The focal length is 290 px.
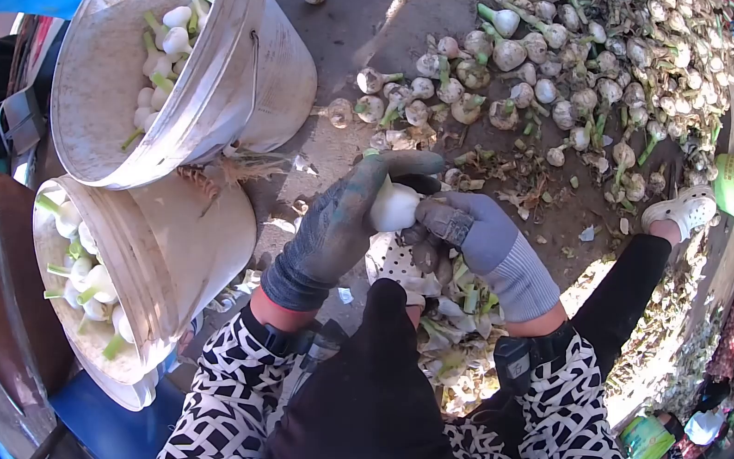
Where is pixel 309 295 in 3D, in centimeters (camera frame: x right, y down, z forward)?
(-5.3, 6.1, 25.7)

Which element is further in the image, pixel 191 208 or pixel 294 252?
pixel 191 208

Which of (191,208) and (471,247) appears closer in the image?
(471,247)

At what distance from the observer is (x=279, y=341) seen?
26.3cm

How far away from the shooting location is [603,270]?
53.9 centimetres

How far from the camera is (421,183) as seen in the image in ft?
0.838

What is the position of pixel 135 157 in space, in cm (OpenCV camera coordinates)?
(-18.4, -5.4, 16.6)

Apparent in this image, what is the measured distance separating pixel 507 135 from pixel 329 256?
1.474 ft

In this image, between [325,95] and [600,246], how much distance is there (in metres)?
0.714

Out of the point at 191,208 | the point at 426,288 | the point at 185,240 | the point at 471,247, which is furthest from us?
the point at 426,288

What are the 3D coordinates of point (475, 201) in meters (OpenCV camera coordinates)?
(0.097, -0.024, 0.242)

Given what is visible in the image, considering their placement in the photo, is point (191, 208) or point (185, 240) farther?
point (191, 208)

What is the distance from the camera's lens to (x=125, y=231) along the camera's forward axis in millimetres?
225

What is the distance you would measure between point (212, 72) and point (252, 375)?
0.977 feet

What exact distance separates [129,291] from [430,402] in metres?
0.317

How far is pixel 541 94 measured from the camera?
1.391ft

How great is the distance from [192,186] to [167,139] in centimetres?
23.3

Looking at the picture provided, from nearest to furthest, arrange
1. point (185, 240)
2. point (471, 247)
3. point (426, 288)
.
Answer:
point (471, 247) → point (185, 240) → point (426, 288)

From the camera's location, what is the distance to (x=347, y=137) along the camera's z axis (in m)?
0.506

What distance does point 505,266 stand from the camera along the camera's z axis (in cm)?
22.2

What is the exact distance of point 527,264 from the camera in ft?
0.729

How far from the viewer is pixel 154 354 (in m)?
0.250

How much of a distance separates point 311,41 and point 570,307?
85.1 cm
